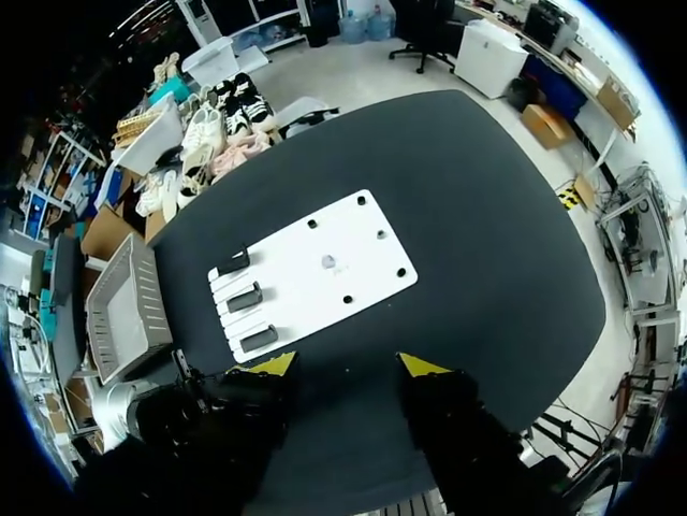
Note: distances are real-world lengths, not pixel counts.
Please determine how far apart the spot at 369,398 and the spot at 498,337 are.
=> 21.3cm
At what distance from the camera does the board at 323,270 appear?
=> 31.5cm
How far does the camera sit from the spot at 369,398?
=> 28.2cm
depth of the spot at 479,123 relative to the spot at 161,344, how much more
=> 6.1cm
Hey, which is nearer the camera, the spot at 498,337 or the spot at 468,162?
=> the spot at 498,337
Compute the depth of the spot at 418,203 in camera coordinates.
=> 33.0cm
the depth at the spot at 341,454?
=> 26.6cm
